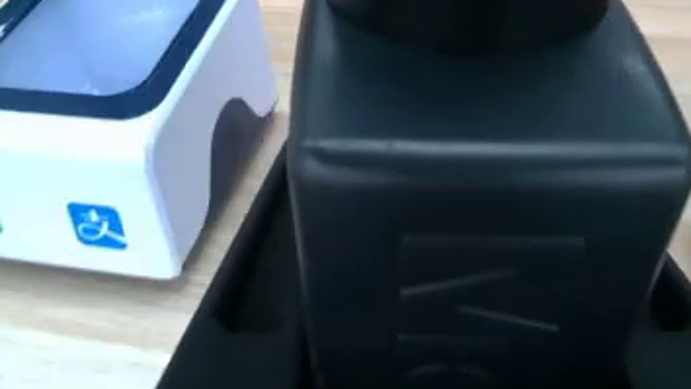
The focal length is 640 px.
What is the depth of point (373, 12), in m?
0.065
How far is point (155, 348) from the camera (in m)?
0.201
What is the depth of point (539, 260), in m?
0.061
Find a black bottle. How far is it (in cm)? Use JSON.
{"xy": [494, 153], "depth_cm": 5.6}
